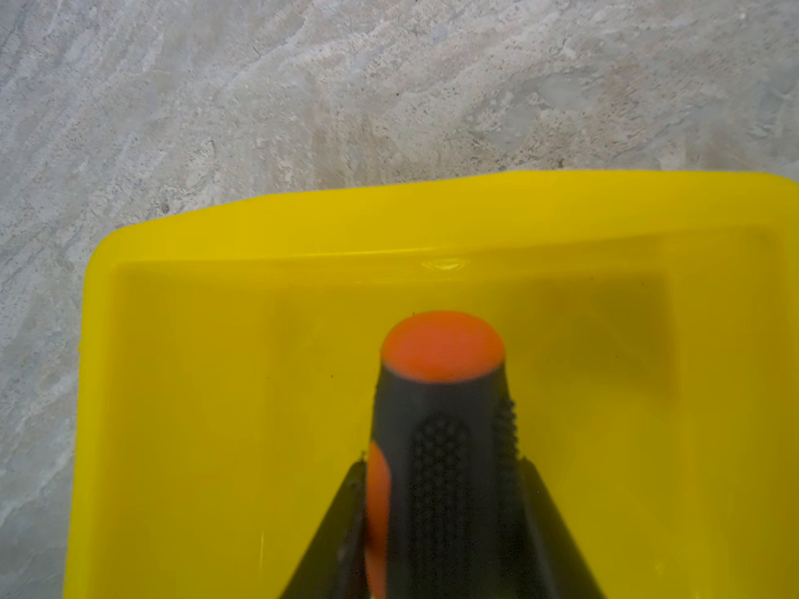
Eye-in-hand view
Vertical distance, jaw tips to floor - 6.5 centimetres
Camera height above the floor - 16.2 centimetres
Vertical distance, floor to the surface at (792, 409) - 7.3 centimetres
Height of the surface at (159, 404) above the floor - 5.9 centimetres
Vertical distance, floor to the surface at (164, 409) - 5.8 centimetres
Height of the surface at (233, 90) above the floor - 0.0 centimetres
